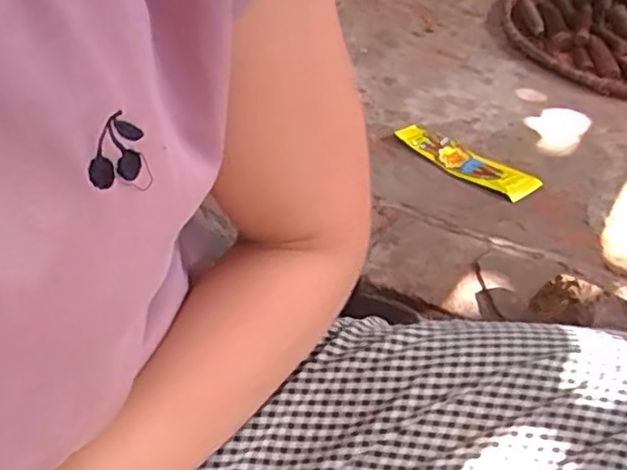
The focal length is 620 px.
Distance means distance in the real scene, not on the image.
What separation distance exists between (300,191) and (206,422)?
0.12m

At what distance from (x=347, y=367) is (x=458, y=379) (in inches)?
2.68

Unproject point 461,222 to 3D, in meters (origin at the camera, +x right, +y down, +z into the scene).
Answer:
(0.155, -0.013, 0.665)

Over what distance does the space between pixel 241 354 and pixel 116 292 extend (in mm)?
121

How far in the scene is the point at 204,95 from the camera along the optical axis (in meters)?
0.21

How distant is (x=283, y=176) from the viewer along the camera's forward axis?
278 mm

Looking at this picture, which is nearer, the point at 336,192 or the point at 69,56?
the point at 69,56

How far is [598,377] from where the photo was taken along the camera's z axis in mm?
385

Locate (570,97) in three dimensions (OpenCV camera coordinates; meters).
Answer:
(0.363, -0.194, 0.906)

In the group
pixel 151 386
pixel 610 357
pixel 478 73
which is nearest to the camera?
pixel 151 386

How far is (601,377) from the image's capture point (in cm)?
38.5

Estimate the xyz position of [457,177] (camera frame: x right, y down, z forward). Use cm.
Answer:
(17.3, -6.9, 76.2)

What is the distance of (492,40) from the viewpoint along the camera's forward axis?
40.85 inches

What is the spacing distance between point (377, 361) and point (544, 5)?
89.8 cm

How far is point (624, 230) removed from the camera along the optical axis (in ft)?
2.27

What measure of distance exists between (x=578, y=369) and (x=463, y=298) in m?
0.20

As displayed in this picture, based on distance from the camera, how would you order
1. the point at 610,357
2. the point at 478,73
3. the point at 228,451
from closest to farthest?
the point at 228,451, the point at 610,357, the point at 478,73

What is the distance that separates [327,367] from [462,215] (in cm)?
34.4

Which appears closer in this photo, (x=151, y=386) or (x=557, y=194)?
(x=151, y=386)

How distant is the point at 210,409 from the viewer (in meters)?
0.30

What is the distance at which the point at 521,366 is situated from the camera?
0.39m

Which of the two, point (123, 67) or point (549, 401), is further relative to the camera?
point (549, 401)

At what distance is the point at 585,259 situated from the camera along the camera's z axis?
62.5 centimetres
